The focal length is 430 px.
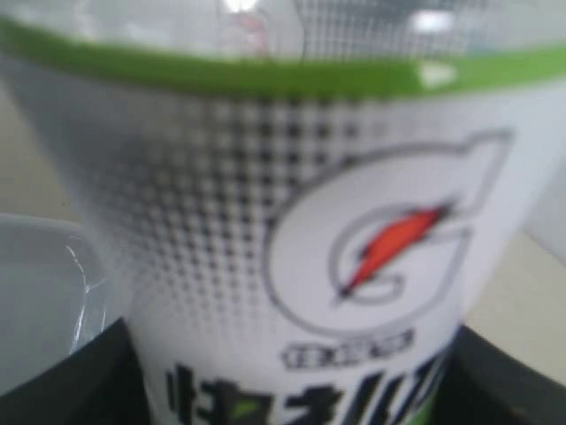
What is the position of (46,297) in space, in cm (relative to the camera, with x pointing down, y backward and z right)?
(4.0, -17.4, -9.3)

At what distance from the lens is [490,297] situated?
0.878ft

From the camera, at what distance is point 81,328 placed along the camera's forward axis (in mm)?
164

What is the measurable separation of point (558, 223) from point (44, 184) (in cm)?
34.0

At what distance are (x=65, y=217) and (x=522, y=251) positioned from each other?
30.1cm

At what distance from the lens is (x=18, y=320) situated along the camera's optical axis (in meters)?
0.164

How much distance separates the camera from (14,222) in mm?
195

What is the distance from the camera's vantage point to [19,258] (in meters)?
0.184

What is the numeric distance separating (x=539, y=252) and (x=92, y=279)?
12.06 inches

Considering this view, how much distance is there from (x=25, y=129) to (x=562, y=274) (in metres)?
0.365

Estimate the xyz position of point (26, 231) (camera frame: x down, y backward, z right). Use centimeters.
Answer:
(1.5, -19.4, -11.2)

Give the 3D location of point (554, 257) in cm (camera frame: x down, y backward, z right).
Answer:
(4.5, -32.8, 20.4)

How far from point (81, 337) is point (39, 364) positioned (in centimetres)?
1.5

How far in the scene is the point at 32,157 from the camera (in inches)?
9.26

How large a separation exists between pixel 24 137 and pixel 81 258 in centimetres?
10.0

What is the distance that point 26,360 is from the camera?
0.506 ft

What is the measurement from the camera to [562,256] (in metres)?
0.326

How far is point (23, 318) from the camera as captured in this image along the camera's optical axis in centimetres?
16.5
